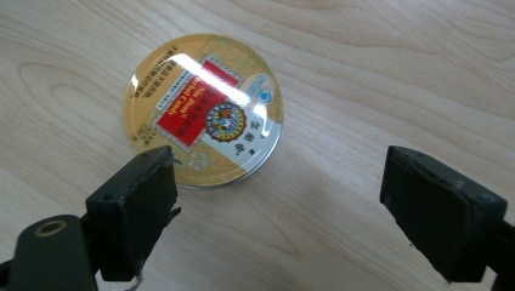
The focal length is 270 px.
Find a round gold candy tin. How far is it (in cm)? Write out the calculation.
Pixel: (203, 106)
Edge pixels: (144, 61), (266, 157)
Apparent size = sqrt((266 - 144)^2 + (157 - 61)^2) = 155 px
Real size ≈ 6.8 cm
Distance = focal length * real size / apparent size = 270 * 6.8 / 155 = 11.8 cm
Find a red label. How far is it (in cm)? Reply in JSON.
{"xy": [182, 118], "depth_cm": 11.3}
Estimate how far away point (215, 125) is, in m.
0.113
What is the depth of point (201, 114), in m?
0.114
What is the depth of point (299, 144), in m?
0.137
